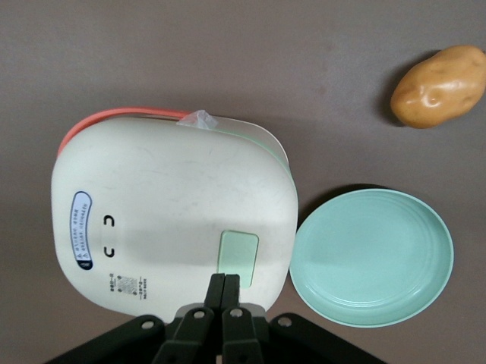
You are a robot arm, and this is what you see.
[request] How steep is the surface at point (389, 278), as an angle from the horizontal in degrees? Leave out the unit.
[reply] 4
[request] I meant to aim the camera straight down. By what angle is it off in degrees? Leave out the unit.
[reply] 18
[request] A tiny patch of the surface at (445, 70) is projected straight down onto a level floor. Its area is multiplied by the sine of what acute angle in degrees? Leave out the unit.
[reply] 60
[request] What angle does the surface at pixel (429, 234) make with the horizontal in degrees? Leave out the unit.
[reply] 23
